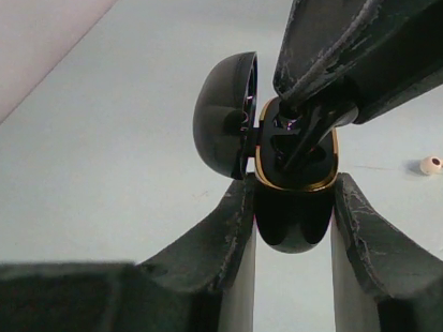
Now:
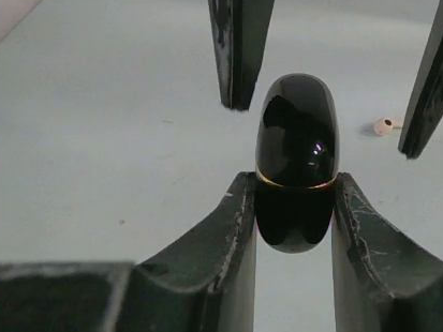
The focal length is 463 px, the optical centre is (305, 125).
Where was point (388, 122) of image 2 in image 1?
[436, 161]
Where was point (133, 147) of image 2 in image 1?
[168, 182]
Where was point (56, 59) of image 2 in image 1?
[98, 90]
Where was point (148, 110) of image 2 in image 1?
[185, 144]
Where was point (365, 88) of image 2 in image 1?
[412, 122]
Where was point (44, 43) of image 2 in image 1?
[88, 73]
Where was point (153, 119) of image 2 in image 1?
[190, 153]
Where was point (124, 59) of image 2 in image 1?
[164, 90]
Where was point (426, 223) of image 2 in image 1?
out of view
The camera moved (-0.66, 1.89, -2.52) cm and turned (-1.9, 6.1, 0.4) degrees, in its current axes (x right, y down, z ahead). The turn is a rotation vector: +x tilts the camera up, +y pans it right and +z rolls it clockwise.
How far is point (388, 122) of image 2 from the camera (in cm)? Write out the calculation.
In image 1: (436, 161)
Lens distortion: small
With the camera's turn undone = (436, 161) rotated by (1.9, -6.1, -0.4) degrees = (384, 144)
Disparity in y = 144 − 122 = 22 px
Pixels from centre = 144 − 125 = 19 px
Depth = (focal length × move down − pixels from centre × move ahead) ÷ disparity = (463 × 1.89 − 19 × (-2.52)) ÷ 22 = (875.07 − (-47.88)) ÷ 22 = 922.95 ÷ 22 = 42.0 cm
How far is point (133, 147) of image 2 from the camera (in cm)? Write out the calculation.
In image 1: (168, 182)
Lens distortion: small
With the camera's turn undone = (168, 182) rotated by (1.9, -6.1, -0.4) degrees = (113, 170)
Disparity in y = 170 − 147 = 23 px
Pixels from centre = 170 − 125 = 45 px
Depth = (focal length × move down − pixels from centre × move ahead) ÷ disparity = (463 × 1.89 − 45 × (-2.52)) ÷ 23 = (875.07 − (-113.4)) ÷ 23 = 988.47 ÷ 23 = 43.0 cm
